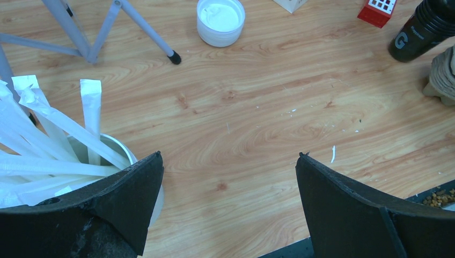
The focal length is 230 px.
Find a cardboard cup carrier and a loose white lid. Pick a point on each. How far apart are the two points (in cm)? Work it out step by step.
Cardboard cup carrier: at (442, 75), depth ≈ 43.0 cm
Loose white lid: at (219, 19), depth ≈ 44.4 cm
Gap in the image plane ≈ 43.4 cm
Depth gap = 44.4 − 43.0 = 1.4 cm
Total distance = √(gap in the image plane² + depth gap²) = √(43.4² + 1.4²) = 43.4 cm
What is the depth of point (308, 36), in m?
0.517
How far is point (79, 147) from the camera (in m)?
0.253
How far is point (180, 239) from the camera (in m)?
0.344
